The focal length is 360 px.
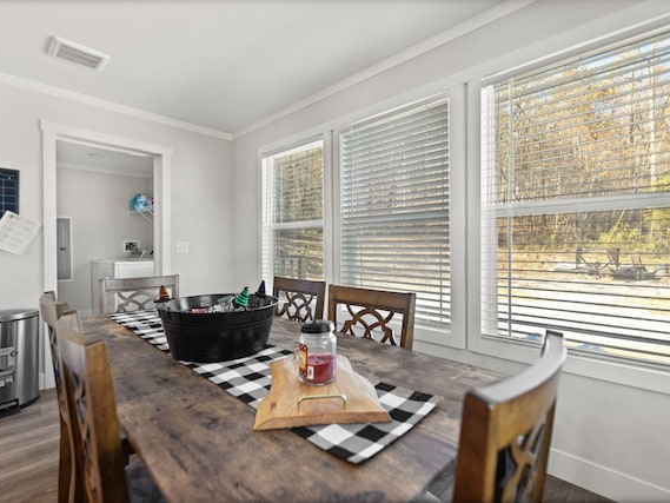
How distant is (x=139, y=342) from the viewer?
1465 millimetres

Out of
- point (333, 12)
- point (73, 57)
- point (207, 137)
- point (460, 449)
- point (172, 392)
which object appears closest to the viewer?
point (460, 449)

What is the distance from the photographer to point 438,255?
88.2 inches

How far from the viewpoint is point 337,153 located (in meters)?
2.84

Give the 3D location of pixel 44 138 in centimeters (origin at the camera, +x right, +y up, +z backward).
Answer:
(-231, 90, -281)

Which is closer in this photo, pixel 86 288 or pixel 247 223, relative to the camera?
pixel 247 223

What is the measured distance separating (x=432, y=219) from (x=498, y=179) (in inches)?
17.8

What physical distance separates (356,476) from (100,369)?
1.68ft

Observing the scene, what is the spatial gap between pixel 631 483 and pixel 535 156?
1.54 meters

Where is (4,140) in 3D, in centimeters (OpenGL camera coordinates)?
(-248, 83, -264)

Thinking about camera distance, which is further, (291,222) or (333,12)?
(291,222)

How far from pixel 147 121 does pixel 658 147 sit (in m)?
3.75

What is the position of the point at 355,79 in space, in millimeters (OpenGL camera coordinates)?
(149, 1288, -2674)

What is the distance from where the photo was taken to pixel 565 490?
1682mm

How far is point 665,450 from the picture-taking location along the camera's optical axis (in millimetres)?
1477

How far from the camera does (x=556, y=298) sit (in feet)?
5.89

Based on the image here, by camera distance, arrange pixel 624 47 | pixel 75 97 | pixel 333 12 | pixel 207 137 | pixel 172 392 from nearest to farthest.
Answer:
pixel 172 392
pixel 624 47
pixel 333 12
pixel 75 97
pixel 207 137

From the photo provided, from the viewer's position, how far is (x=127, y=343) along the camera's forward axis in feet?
4.74

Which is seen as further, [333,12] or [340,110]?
[340,110]

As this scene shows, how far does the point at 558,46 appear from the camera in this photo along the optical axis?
1732 mm

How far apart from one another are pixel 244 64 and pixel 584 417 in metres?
2.87

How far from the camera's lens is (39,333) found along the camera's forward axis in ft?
9.07

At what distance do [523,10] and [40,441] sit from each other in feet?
11.9
